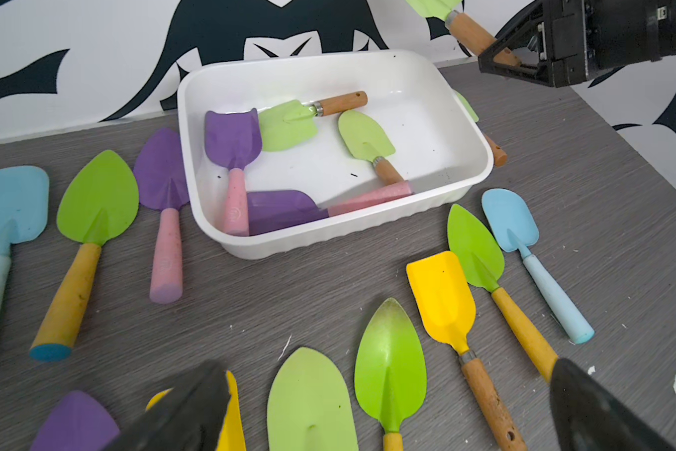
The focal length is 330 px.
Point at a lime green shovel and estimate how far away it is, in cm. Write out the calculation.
Pixel: (389, 366)
Opposite edges: (357, 399), (424, 399)
Size in the image = 424 − 357 = 67 px
True size ≈ 6.4 cm
Depth = focal length × true size / size in the image = 330 × 6.4 / 67 = 31.5 cm
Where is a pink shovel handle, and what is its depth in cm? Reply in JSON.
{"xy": [167, 260], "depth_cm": 31.7}
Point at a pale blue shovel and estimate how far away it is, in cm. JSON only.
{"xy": [515, 229], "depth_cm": 45.9}
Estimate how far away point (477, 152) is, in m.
0.45
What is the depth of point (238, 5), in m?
0.44
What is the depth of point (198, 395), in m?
0.08
